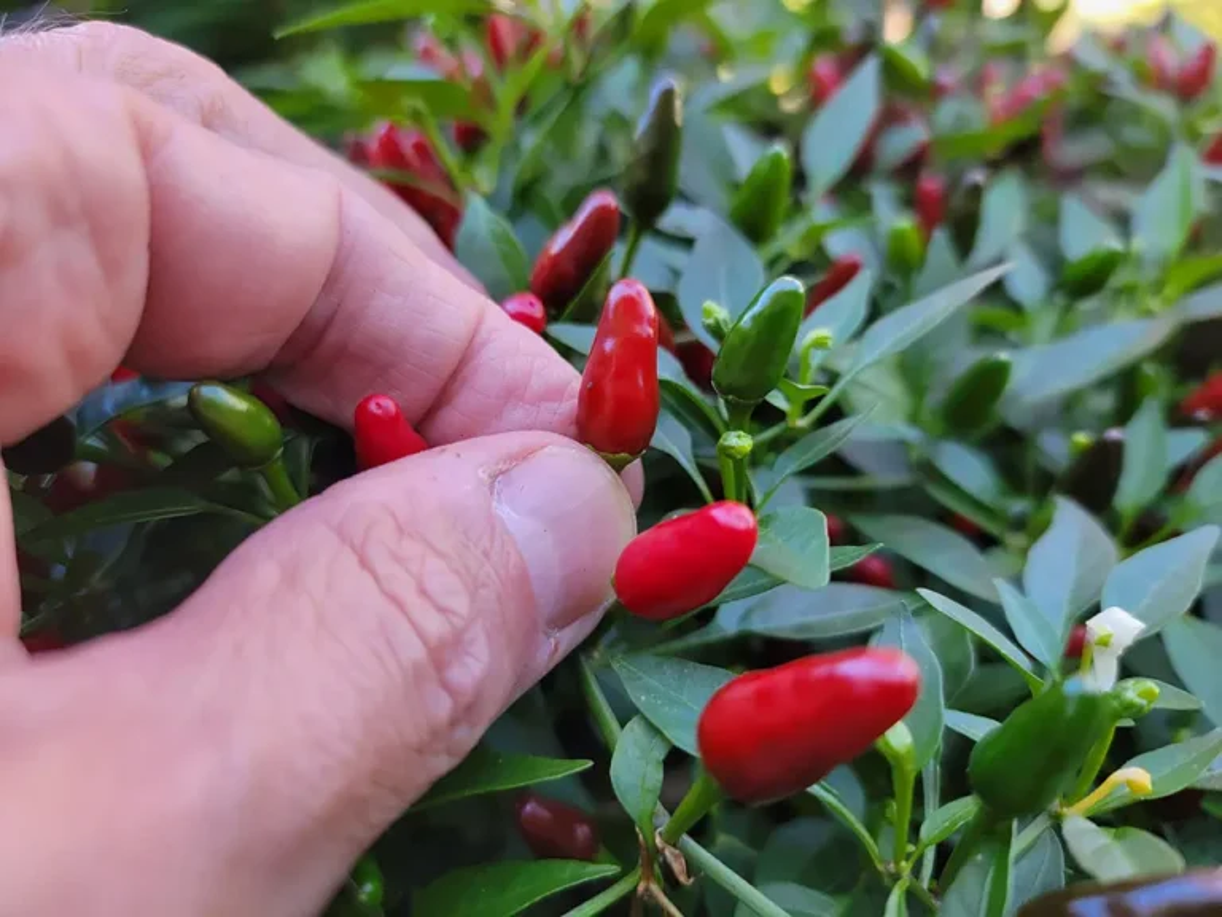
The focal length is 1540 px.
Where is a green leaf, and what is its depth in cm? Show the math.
Position in the image: (129, 513)
Edge pixels: (24, 535), (256, 516)
Size in pixels = √((256 − 24)² + (535 − 516)²) = 233 px
Real size ≈ 2.7 cm
Depth = focal length × real size / size in pixels = 1540 × 2.7 / 233 = 17.8 cm
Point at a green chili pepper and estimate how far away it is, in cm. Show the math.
Position in the image: (656, 155)
Edge pixels: (642, 226), (669, 77)
Size in pixels = √((669 − 642)² + (226 − 77)²) = 151 px
Real size ≈ 2.0 cm
Depth = focal length × real size / size in pixels = 1540 × 2.0 / 151 = 20.4 cm
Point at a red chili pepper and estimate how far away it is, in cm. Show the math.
Position in the image: (802, 720)
Edge pixels: (705, 763), (917, 669)
Size in pixels = √((917 − 705)² + (763 − 669)²) = 232 px
Real size ≈ 2.3 cm
Depth = focal length × real size / size in pixels = 1540 × 2.3 / 232 = 15.3 cm
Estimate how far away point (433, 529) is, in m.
0.168
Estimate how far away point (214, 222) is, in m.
0.191
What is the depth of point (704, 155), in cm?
24.8
